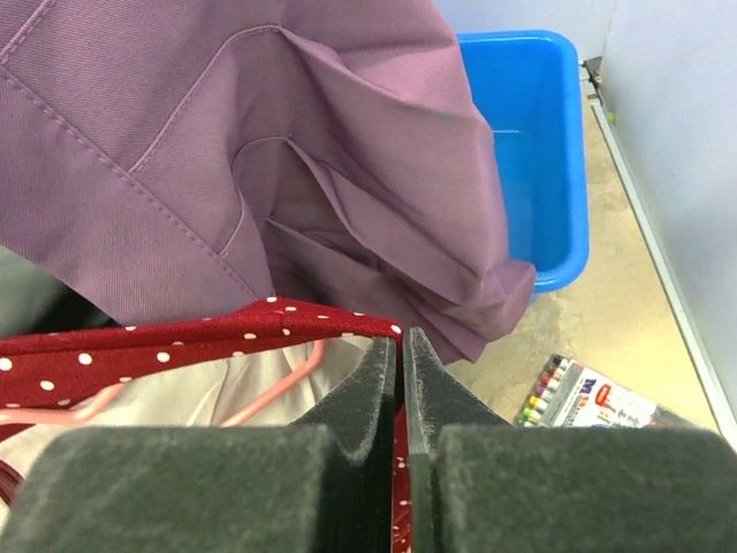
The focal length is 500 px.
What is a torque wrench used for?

Tightening bolts to a set torque

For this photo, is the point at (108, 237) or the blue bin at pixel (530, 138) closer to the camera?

The point at (108, 237), I think.

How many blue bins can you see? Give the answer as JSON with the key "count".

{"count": 1}

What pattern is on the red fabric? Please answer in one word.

Dotted

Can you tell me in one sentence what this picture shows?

A dark two-fingered gripper is at a piece of red fabric with white spots, with mauve and pale cloth nearby, a blue bin behind and a pack of colourful markers on a tan surface.

